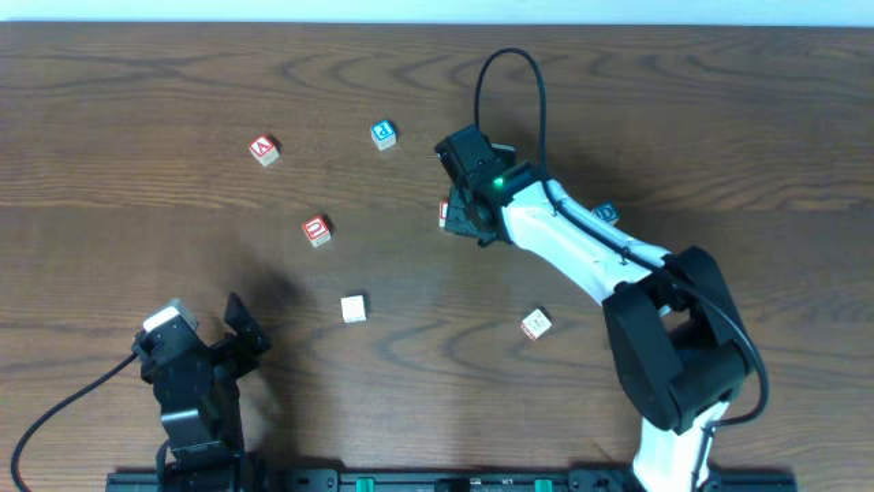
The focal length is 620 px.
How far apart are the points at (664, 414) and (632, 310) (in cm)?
9.1
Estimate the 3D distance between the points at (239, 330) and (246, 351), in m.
0.03
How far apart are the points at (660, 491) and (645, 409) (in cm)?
18.6
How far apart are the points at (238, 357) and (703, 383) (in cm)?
50.2
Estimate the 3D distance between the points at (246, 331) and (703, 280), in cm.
50.4
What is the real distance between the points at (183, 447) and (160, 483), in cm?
4.6
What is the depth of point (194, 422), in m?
0.58
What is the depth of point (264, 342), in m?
0.76
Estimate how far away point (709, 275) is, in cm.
47.9
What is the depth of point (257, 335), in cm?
74.3
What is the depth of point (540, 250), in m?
0.61
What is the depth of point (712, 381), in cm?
48.8
